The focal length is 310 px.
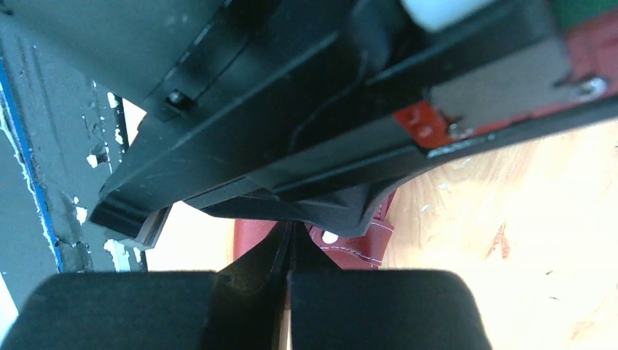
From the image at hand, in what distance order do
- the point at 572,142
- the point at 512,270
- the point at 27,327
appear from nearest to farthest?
the point at 27,327 < the point at 572,142 < the point at 512,270

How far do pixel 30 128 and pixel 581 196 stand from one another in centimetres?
27.1

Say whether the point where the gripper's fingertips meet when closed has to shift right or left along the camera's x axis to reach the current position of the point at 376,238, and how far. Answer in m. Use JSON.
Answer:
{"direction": "right", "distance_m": 0.040}

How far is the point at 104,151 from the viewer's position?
0.552ft

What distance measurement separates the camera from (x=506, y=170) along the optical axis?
12.9 cm

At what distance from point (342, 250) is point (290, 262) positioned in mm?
80

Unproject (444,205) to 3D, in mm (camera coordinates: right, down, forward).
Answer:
(63, 15, 143)

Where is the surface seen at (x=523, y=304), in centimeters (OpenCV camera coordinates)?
(11.1, 6.7, 15.8)

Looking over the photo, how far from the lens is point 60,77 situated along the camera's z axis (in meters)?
0.153

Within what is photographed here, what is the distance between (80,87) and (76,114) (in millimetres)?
16

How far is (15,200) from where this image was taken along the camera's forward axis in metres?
0.196

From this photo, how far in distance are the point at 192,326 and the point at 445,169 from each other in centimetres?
12.7

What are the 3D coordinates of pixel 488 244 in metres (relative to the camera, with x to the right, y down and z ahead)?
(0.086, 0.034, 0.147)

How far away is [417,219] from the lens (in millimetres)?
148

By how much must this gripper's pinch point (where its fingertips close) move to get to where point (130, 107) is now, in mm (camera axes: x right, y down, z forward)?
(-80, -52, 3)

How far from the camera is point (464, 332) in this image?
2.9cm

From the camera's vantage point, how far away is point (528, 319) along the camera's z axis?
0.162m

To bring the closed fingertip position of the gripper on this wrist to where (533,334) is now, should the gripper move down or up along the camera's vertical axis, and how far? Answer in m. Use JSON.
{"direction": "down", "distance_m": 0.066}

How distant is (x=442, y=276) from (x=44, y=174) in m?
0.227

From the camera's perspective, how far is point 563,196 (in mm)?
129

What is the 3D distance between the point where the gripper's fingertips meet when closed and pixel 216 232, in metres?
0.056

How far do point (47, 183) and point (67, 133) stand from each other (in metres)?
0.043

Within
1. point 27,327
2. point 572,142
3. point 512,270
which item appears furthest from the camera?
point 512,270

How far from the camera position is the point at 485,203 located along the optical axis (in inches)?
5.42

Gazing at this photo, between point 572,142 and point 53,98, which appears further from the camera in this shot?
point 53,98

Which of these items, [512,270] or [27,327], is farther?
[512,270]

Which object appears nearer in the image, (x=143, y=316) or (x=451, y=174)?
(x=143, y=316)
